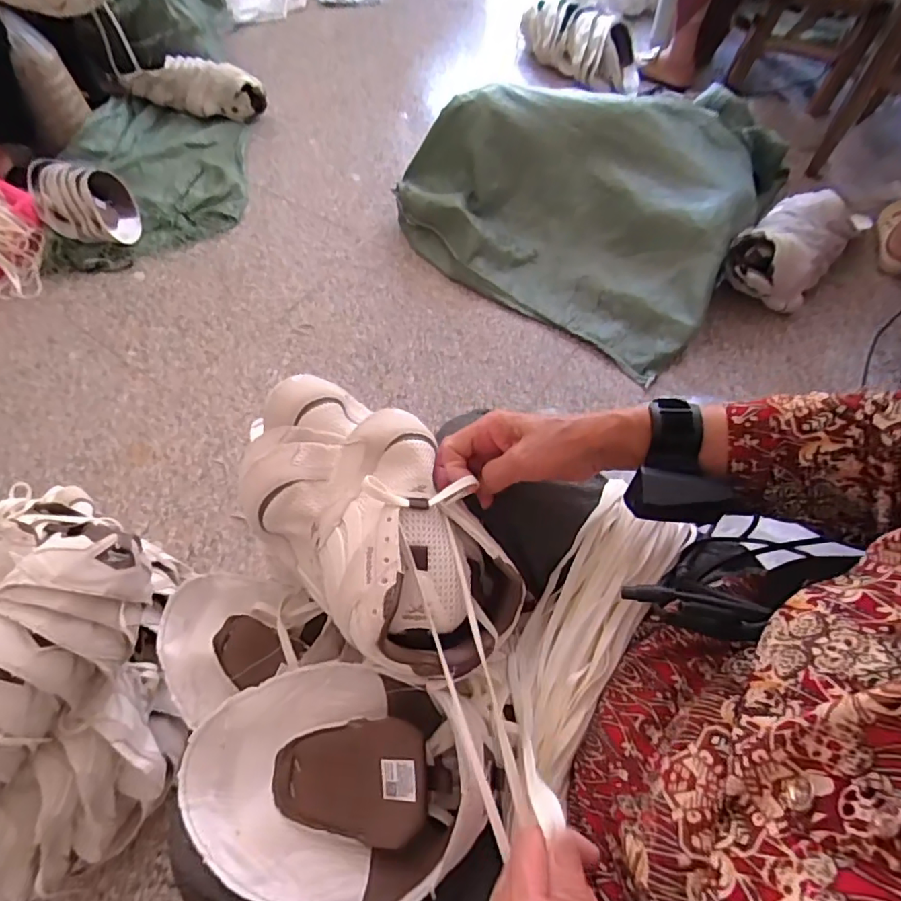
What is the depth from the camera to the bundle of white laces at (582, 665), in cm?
44.0
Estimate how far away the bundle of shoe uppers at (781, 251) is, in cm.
117.1
